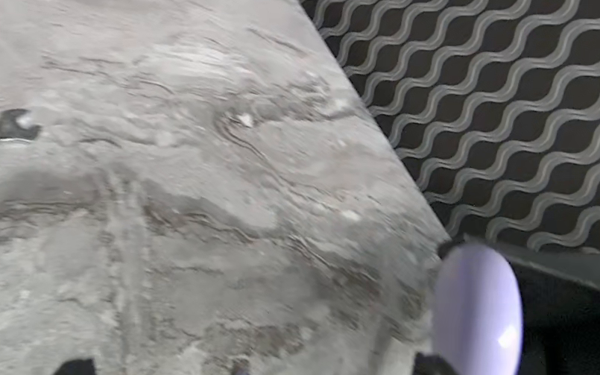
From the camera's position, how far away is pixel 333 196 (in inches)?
25.75

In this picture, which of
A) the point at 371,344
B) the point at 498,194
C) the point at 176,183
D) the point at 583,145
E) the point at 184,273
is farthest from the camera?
the point at 498,194

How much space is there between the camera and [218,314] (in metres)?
0.453

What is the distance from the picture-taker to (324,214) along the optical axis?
624 millimetres

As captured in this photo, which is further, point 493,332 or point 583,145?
point 583,145

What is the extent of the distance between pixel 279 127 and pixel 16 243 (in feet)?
1.156

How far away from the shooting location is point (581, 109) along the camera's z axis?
709 millimetres

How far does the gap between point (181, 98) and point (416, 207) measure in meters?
0.409

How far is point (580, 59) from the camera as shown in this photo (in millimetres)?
694

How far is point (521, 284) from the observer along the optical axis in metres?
0.225

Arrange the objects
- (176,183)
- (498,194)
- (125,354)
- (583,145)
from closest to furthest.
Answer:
(125,354) → (176,183) → (583,145) → (498,194)

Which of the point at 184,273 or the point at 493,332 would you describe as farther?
the point at 184,273

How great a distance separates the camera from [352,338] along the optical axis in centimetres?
56.2

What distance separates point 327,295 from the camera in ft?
1.845

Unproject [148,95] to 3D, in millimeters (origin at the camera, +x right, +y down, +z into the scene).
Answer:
(-160, -93, 506)

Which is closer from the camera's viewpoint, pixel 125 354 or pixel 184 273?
pixel 125 354

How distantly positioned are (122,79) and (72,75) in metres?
0.054

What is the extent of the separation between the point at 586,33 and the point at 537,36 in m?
0.059

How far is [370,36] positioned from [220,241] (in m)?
0.512

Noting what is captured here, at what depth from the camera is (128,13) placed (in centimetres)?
54.0

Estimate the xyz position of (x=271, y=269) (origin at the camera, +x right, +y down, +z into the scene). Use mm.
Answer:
(-31, 72, 523)

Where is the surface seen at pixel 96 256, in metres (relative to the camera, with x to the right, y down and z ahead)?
(-0.162, 0.048, 0.395)

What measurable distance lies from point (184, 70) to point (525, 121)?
50.0 centimetres
